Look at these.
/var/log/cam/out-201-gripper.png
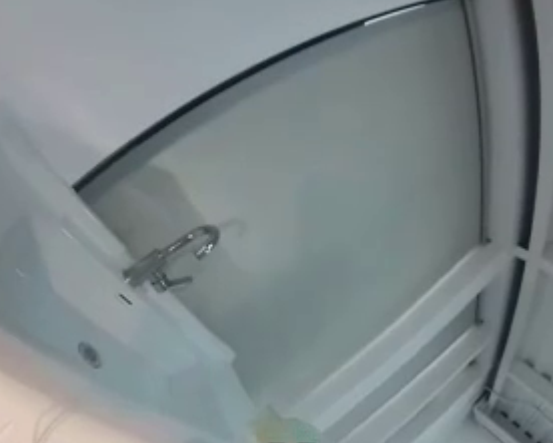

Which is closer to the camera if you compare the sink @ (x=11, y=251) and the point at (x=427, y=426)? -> the sink @ (x=11, y=251)
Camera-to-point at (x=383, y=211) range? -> 1.34 m
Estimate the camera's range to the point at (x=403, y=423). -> 1.97 m
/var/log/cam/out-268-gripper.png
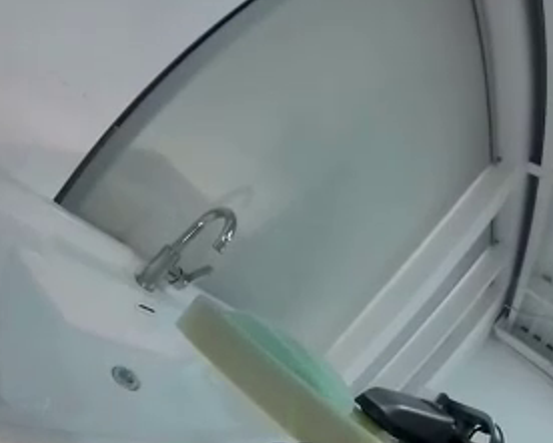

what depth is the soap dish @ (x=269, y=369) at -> 0.11 m
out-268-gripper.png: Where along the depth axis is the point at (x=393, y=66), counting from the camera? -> 1.07 m
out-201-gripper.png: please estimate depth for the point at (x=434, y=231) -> 1.57 m
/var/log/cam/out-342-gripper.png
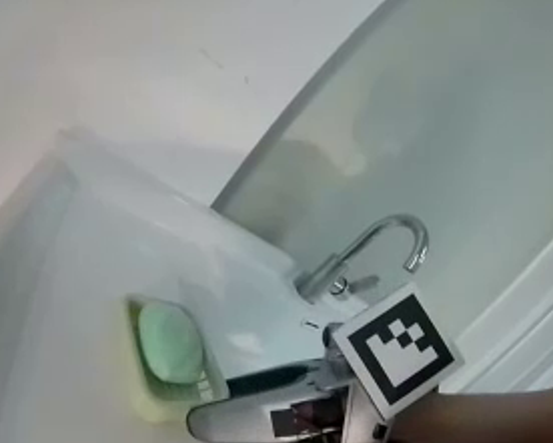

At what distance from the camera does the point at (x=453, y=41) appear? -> 0.67 m
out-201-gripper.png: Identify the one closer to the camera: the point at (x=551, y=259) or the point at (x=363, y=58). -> the point at (x=363, y=58)
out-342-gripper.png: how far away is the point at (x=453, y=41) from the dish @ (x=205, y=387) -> 0.89 m
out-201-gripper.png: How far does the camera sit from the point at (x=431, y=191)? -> 1.45 m
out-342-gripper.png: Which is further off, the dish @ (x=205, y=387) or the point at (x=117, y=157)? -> the point at (x=117, y=157)
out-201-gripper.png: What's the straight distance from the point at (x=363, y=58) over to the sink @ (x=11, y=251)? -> 1.18 m
